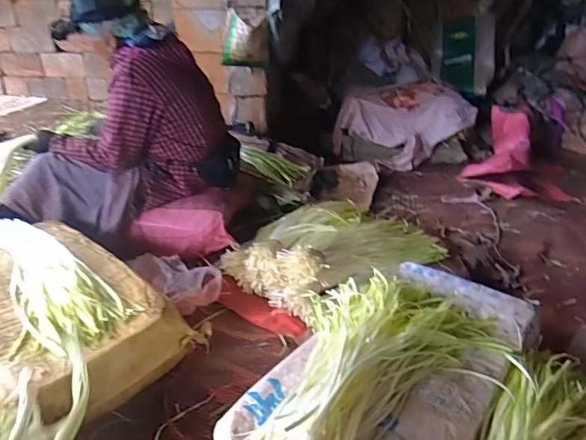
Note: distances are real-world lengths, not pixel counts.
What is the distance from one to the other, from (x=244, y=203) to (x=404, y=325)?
93.4cm

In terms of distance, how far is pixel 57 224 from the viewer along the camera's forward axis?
132.3cm

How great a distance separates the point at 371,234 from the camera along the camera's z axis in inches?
53.47

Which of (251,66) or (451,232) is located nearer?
(451,232)

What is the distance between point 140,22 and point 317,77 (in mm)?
1370

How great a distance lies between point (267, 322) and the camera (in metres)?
1.24

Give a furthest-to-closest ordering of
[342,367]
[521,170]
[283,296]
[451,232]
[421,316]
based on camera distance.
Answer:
[521,170] → [451,232] → [283,296] → [421,316] → [342,367]

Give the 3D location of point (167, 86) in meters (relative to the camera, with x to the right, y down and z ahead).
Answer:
(-0.380, -0.405, 1.351)

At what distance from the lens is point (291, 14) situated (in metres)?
1.96

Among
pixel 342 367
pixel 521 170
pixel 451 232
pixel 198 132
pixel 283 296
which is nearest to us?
pixel 342 367

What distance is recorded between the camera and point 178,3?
209.6 cm

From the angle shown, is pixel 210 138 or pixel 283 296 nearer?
pixel 283 296

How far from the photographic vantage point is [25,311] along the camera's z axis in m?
0.97

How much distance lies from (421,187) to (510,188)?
387mm

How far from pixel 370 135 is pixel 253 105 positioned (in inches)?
25.74

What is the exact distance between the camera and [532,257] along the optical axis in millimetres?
1485

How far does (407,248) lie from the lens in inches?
54.63

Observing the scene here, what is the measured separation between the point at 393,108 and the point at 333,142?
0.38 metres

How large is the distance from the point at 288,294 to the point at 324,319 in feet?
0.88

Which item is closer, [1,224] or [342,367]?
[342,367]

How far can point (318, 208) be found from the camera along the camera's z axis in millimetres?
1519

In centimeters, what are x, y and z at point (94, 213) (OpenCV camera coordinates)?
(-62.8, -2.0, 140.7)

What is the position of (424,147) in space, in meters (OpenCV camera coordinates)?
(0.698, -0.384, 2.367)
